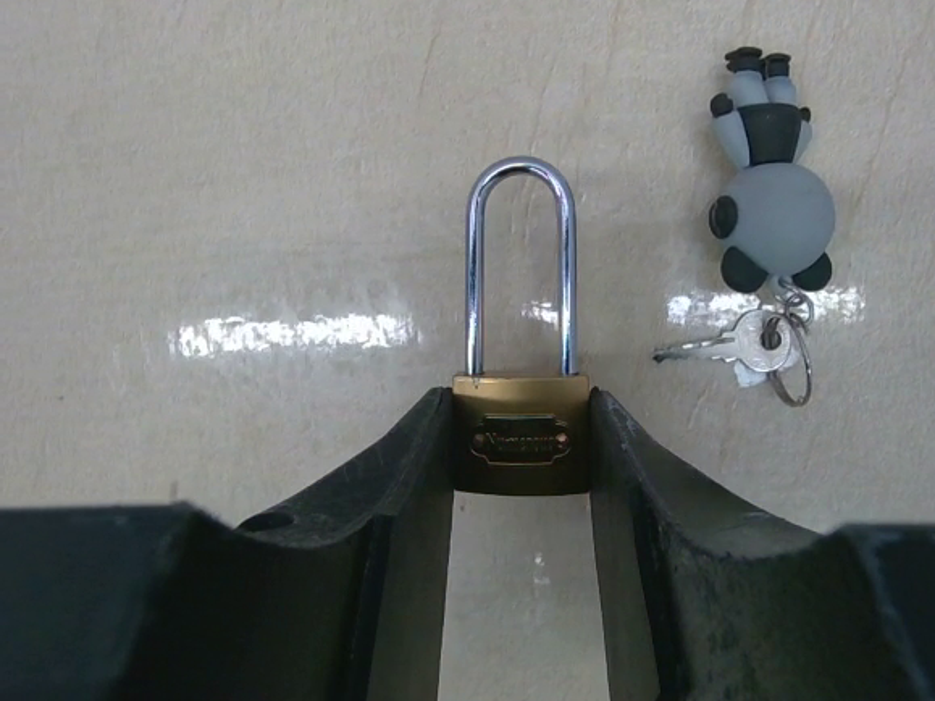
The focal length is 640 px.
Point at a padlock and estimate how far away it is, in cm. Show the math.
Position in the image: (522, 423)
Edge pixels: (519, 157), (519, 495)
Apparent span = 495 − 157 = 338 px
Real span ≈ 7.8 cm
Distance = focal length × real span ÷ apparent span = 640 × 7.8 ÷ 338 = 14.8 cm
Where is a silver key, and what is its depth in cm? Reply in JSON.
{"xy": [737, 343], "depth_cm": 16.3}
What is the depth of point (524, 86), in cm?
16.6
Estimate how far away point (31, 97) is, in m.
0.182
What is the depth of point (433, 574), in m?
0.108
